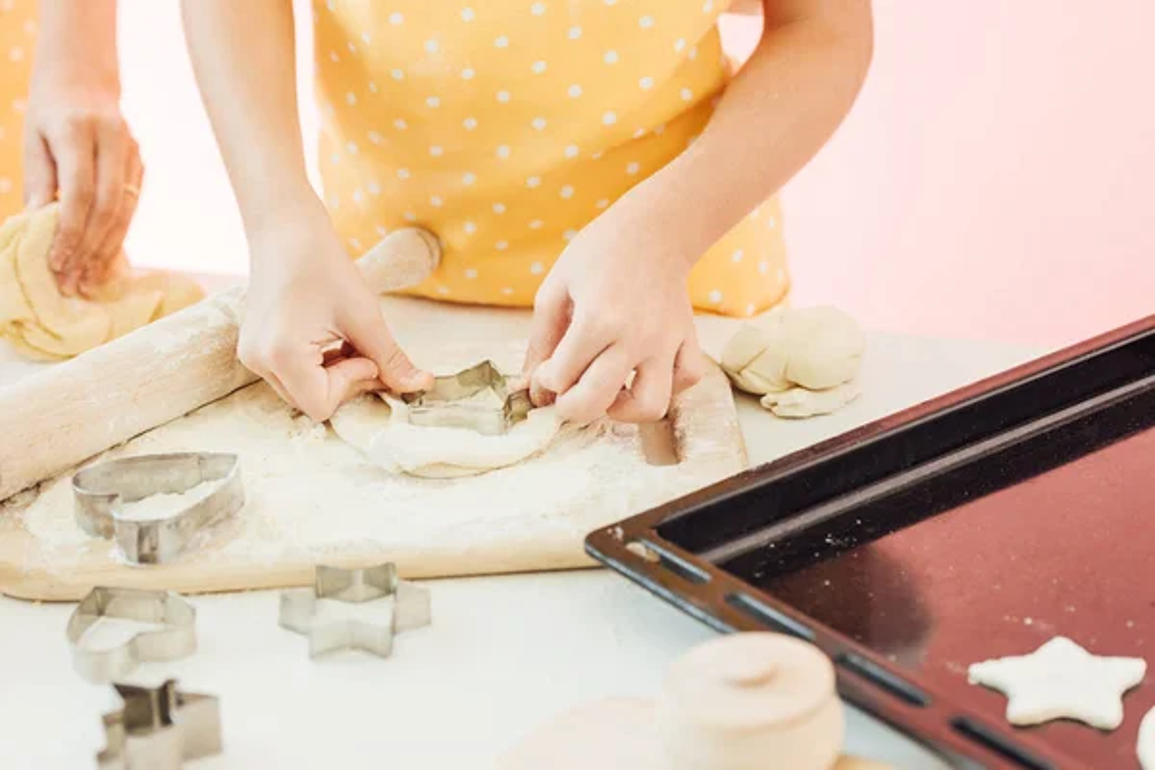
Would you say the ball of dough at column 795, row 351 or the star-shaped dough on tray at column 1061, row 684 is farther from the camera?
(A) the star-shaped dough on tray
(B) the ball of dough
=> B
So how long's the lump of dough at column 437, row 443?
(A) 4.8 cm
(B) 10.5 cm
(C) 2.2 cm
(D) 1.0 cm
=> B
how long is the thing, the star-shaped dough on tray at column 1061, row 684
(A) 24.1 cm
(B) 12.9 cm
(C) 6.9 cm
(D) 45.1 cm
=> C
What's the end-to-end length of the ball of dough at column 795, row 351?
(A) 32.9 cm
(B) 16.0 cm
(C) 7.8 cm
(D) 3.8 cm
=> C
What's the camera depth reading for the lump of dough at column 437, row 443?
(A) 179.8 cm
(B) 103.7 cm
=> B
